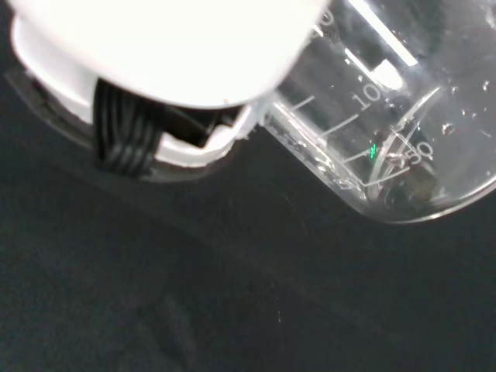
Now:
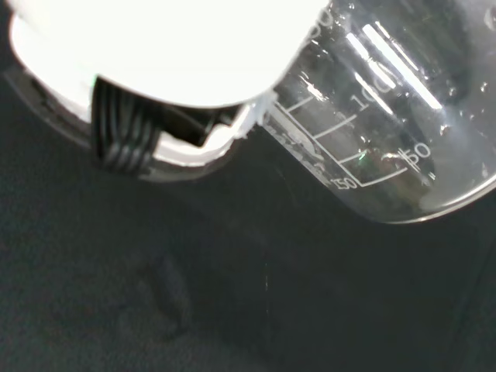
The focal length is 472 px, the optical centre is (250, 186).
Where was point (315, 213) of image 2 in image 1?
[327, 239]
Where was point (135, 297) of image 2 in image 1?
[135, 340]
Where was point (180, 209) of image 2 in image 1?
[180, 242]
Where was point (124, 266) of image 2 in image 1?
[122, 307]
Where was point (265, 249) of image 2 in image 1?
[275, 281]
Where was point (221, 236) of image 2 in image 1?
[226, 269]
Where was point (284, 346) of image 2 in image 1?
out of view
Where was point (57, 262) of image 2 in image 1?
[50, 305]
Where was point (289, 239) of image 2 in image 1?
[300, 268]
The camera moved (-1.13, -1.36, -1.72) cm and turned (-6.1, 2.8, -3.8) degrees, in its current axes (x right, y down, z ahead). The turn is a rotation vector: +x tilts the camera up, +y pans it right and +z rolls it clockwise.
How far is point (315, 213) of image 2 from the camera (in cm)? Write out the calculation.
Match in image 1: (327, 239)
Lens distortion: small
Corrected for the turn = (327, 239) rotated by (6.1, -2.8, 3.8) degrees = (301, 193)
Parallax in y = 193 − 213 = -20 px
Pixels from centre = 193 − 186 = 7 px
Depth = (focal length × move down − pixels from centre × move ahead) ÷ parallax = (472 × (-1.36) − 7 × (-1.72)) ÷ (-20) = (-641.92 − (-12.04)) ÷ (-20) = -629.88 ÷ (-20) = 31.5 cm
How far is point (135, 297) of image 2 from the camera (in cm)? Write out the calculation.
Match in image 1: (135, 340)
Lens distortion: small
Corrected for the turn = (135, 340) rotated by (6.1, -2.8, 3.8) degrees = (106, 279)
Parallax in x = 106 − 135 = -29 px
Pixels from centre = 106 − 250 = -144 px
Depth = (focal length × move right − pixels from centre × move ahead) ÷ parallax = (472 × (-1.13) − (-144) × (-1.72)) ÷ (-29) = (-533.36 − 247.68) ÷ (-29) = -781.04 ÷ (-29) = 26.9 cm
